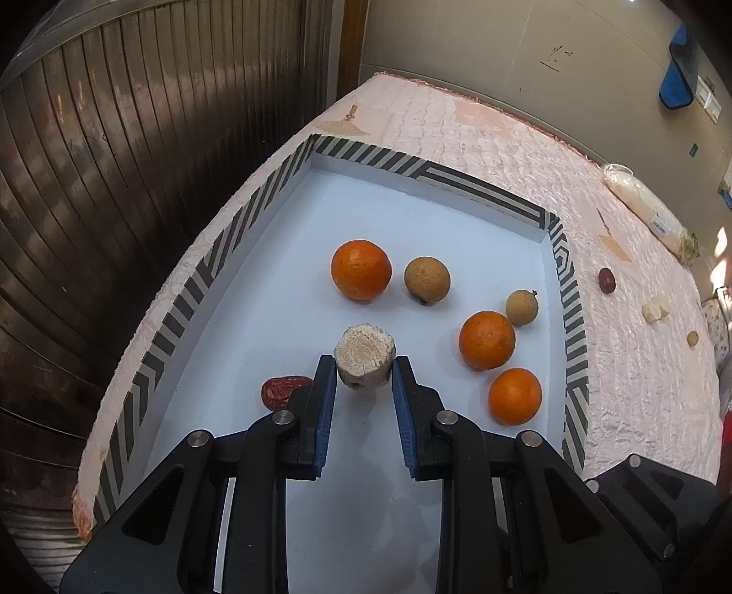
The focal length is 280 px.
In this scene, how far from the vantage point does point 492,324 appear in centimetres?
13.4

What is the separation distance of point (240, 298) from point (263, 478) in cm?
12.2

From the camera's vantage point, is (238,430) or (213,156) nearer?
(238,430)

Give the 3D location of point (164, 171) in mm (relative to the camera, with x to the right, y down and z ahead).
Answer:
(-234, -151, 249)

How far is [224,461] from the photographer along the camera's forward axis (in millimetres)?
63

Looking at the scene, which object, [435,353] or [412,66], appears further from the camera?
[412,66]

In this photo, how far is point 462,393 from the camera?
14.4cm

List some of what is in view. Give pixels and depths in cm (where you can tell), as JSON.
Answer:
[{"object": "small longan", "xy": [692, 338]}, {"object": "dark red date", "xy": [606, 279]}, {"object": "round pale chunk", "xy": [365, 357], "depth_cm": 11.4}, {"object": "dark slatted panel", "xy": [137, 183], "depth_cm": 21.5}]

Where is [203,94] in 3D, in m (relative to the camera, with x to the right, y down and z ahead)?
(-0.200, -0.258, 0.243)

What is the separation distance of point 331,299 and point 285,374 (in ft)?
0.167

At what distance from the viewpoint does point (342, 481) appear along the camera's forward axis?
0.115 m

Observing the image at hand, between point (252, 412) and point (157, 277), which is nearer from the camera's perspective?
point (252, 412)

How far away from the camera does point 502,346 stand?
0.131 metres

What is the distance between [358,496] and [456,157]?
324 millimetres

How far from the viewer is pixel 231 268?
0.157 meters

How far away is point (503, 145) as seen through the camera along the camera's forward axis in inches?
12.87

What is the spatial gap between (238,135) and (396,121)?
24.4 centimetres

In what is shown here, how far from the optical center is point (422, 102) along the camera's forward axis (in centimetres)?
37.4
